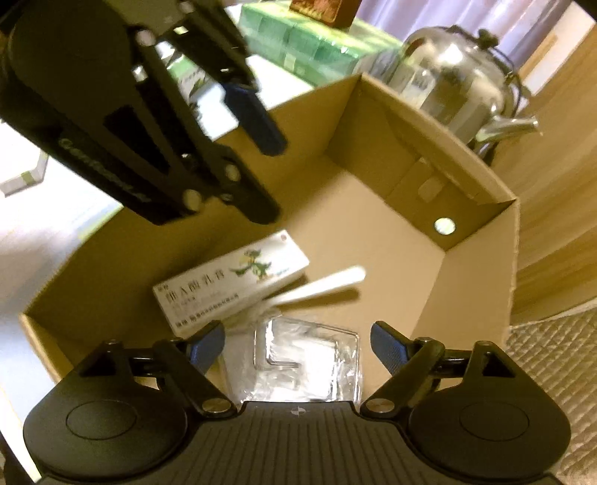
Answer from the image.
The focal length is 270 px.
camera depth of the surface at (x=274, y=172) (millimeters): 255
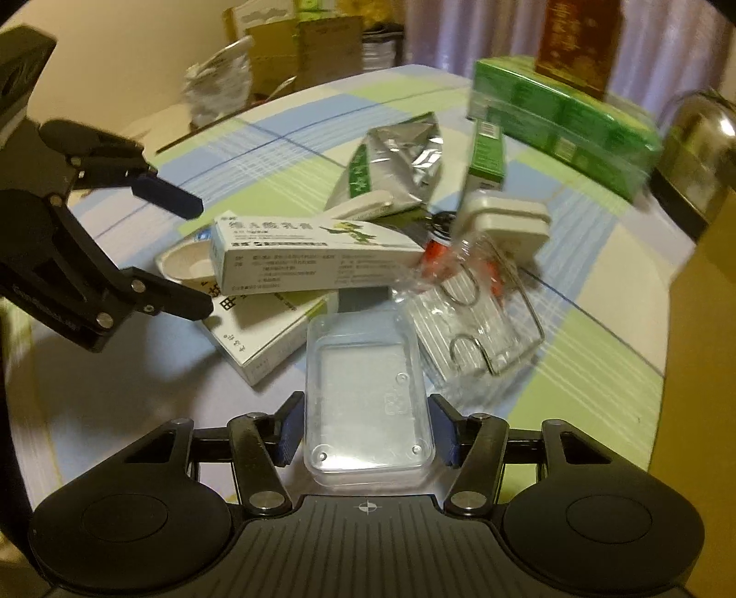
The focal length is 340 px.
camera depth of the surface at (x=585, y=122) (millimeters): 305
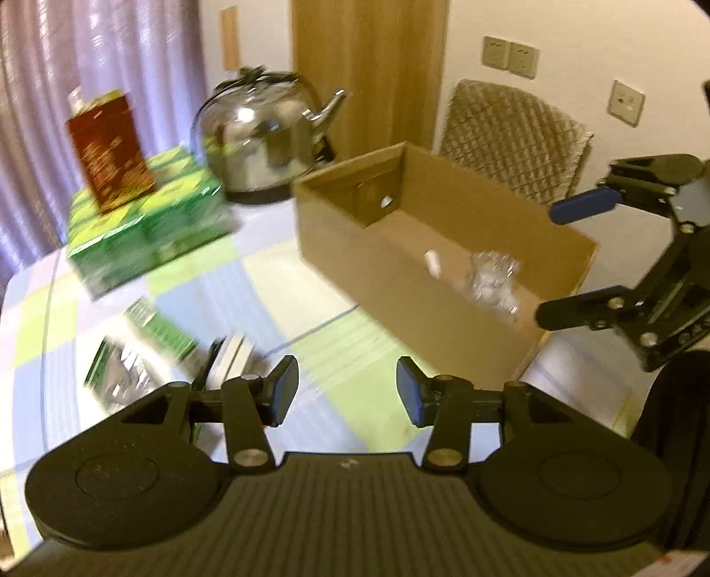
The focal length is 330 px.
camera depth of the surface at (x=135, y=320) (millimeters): 327
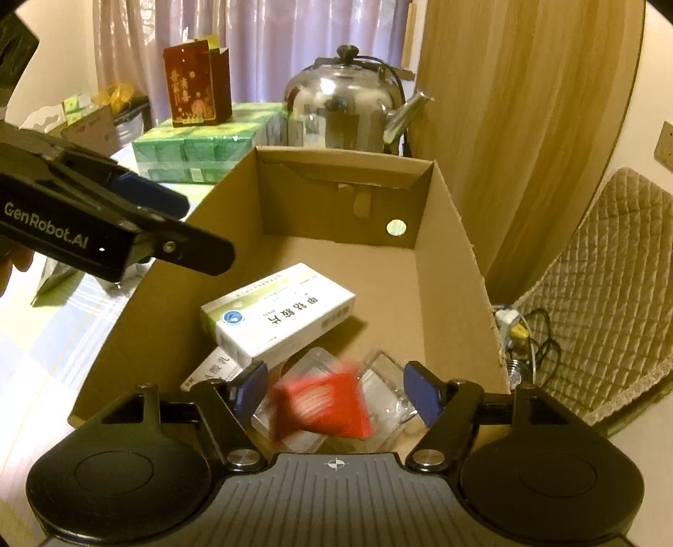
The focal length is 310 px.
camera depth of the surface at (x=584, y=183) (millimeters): 554
